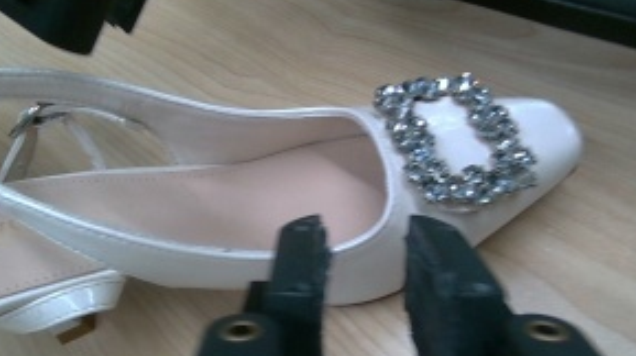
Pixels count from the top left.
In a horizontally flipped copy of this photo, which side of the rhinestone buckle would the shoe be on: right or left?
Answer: right
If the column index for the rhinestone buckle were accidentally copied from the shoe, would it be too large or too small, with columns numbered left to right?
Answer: too small
